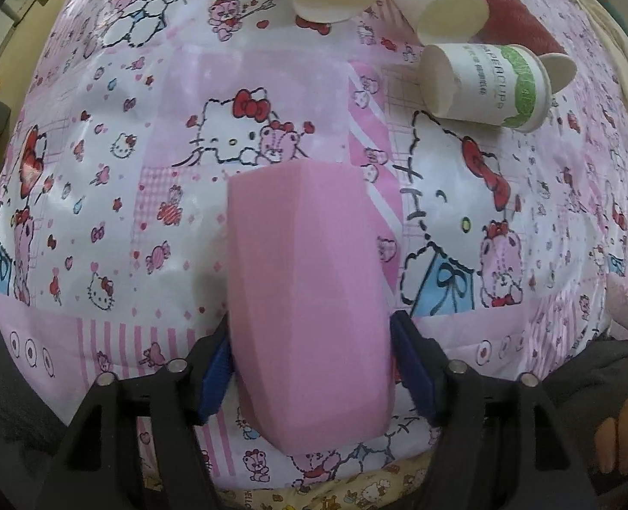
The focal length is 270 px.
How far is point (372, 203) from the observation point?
0.442 ft

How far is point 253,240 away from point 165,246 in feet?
0.208

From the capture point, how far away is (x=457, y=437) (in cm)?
4.5

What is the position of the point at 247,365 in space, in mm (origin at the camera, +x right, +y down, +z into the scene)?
(-22, 37, 82)

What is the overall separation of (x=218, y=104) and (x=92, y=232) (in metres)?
0.102

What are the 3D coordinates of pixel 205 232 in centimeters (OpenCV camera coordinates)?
(-5.3, -1.0, 12.1)

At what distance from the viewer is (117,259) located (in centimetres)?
10.8

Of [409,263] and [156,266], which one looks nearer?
[156,266]

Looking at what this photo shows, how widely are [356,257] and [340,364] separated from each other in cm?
3.6

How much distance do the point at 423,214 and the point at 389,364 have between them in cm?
8.8

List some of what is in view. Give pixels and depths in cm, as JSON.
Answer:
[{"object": "pink quilt", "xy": [99, 210], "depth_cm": 10.7}]

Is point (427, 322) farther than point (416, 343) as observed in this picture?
Yes

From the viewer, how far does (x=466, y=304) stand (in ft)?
0.494

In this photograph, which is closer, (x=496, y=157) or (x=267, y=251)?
(x=267, y=251)

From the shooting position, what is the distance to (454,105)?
0.125 meters

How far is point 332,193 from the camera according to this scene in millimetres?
87

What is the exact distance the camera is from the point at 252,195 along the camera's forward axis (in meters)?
0.086

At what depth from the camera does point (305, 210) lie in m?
0.081
